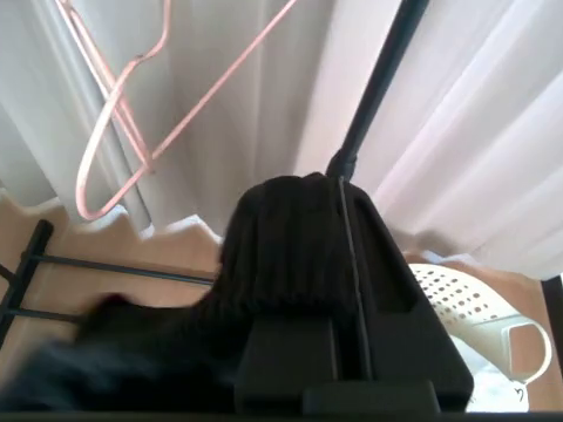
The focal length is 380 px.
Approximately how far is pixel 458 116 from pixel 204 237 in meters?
0.871

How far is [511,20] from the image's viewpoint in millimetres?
538

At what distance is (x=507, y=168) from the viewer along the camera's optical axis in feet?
2.732

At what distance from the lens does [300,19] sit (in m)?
0.582

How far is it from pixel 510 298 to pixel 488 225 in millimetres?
421

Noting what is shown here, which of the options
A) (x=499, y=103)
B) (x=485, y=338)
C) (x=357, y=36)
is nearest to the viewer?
(x=357, y=36)

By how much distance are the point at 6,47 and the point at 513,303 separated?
5.194ft

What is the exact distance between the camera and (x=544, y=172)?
0.828 meters

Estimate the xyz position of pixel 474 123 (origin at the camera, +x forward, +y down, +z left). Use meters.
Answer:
(0.744, -0.176, -0.388)

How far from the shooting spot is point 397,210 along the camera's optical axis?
3.602 feet

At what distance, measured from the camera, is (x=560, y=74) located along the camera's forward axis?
0.595 meters

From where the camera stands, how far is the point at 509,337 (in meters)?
0.962

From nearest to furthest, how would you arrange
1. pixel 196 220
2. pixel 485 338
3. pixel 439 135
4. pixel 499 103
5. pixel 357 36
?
pixel 357 36 < pixel 499 103 < pixel 439 135 < pixel 485 338 < pixel 196 220

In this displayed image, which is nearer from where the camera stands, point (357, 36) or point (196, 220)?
point (357, 36)

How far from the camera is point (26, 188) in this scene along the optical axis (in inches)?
45.72

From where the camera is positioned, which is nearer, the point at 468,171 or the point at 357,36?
the point at 357,36

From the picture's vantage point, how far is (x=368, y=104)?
0.365m

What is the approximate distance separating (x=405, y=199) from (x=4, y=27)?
0.942 m

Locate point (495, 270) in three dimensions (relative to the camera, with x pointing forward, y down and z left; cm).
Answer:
(136.2, 21.8, -79.1)

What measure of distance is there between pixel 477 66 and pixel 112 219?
1.147 meters

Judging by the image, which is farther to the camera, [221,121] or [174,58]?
[221,121]

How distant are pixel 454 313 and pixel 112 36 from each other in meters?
1.085

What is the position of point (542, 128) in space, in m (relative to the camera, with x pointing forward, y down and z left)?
(0.709, -0.160, -0.506)
